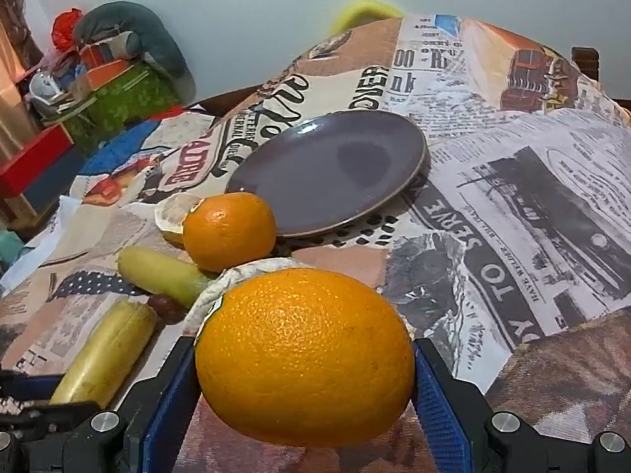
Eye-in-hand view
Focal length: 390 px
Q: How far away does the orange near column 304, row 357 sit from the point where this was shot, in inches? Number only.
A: 3
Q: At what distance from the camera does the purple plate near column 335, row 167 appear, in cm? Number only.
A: 37
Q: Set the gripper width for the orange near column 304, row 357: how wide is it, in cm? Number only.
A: 6
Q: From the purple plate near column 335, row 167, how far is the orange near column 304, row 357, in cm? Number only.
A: 31
